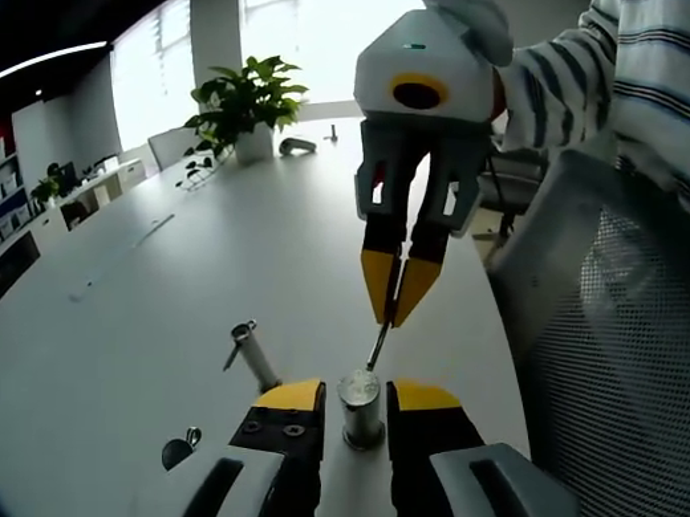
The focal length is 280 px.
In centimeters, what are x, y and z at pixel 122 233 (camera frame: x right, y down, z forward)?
(-50.6, -5.6, 49.4)

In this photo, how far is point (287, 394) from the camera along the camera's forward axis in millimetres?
93

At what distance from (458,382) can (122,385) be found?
0.29 metres

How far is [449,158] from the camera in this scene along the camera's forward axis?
0.496 ft

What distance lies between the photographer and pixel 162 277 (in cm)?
33.0

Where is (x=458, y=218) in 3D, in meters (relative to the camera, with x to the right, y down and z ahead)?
(0.065, -0.023, 0.151)

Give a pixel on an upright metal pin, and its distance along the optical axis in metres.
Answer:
[361,407], 0.114 metres

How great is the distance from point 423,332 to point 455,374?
4.8 centimetres

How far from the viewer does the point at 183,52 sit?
2.10 metres

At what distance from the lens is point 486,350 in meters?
0.20

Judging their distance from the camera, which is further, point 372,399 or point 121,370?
point 121,370

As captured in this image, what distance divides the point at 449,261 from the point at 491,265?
0.05 m

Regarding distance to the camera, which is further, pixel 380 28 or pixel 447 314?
pixel 380 28

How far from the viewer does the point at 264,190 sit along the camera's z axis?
0.58m

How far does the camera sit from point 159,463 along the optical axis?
12.9cm

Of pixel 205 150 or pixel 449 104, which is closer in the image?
pixel 449 104

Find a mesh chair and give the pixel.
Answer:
(624, 334)

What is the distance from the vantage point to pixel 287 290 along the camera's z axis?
0.29m

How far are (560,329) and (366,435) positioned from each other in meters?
0.18
